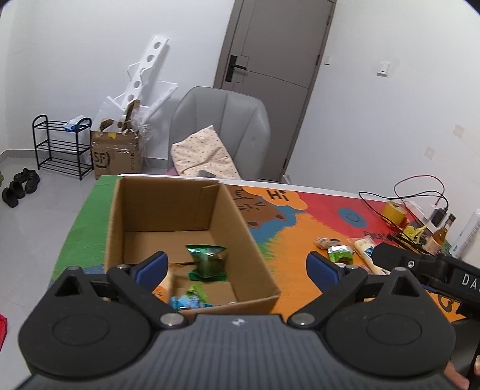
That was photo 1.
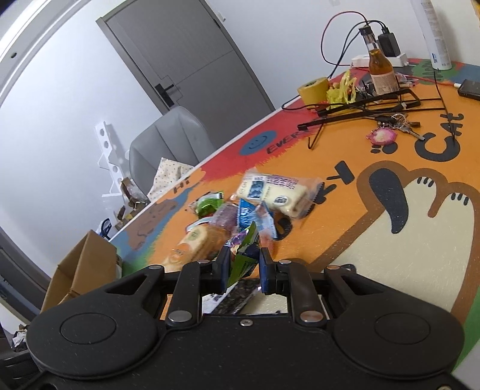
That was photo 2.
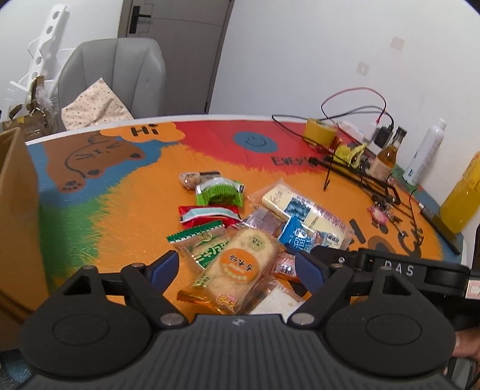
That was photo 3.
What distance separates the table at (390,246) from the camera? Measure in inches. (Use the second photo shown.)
6.6 inches.
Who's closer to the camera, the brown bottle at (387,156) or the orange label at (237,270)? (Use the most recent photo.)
The orange label.
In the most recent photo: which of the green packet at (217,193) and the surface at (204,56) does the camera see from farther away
The surface at (204,56).
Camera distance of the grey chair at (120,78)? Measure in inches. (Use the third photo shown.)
29.9 inches.
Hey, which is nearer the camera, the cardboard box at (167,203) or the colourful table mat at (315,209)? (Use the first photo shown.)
The cardboard box.
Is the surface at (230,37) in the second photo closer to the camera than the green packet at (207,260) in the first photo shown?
Nope.
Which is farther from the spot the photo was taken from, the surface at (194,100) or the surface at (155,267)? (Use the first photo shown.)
The surface at (194,100).
